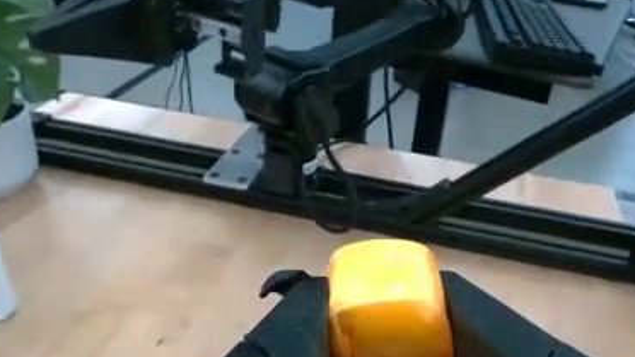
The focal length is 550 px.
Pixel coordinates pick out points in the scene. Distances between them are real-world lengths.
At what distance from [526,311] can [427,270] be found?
1.360ft

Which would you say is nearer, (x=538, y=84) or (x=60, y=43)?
(x=60, y=43)

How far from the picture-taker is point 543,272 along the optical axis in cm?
51.1

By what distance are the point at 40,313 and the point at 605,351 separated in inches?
17.83

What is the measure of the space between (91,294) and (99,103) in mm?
389

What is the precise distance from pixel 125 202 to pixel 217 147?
125 mm

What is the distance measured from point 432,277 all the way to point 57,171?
0.612 meters

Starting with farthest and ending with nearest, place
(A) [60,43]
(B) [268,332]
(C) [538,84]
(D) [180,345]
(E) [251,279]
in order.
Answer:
1. (C) [538,84]
2. (E) [251,279]
3. (D) [180,345]
4. (A) [60,43]
5. (B) [268,332]

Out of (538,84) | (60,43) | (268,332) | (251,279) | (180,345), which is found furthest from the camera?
(538,84)

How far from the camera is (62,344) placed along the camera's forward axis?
414 mm

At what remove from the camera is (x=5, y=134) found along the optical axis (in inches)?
21.22

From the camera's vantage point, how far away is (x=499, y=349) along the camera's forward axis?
7.2 cm

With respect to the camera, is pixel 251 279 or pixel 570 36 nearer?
pixel 251 279

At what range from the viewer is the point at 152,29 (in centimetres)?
35.2

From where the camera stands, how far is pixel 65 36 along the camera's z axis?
1.057 feet

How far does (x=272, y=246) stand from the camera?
20.74 inches

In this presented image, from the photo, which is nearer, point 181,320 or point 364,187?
point 181,320

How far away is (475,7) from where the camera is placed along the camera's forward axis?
3.305 ft

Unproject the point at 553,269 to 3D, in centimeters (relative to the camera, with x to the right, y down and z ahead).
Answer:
(22.4, 8.6, 51.4)

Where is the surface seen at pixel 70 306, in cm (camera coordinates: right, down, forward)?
(-19.9, 10.4, 44.7)

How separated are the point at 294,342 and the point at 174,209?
1.695ft

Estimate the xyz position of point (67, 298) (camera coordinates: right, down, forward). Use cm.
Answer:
(-20.5, 9.8, 45.5)

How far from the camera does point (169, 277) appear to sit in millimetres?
483
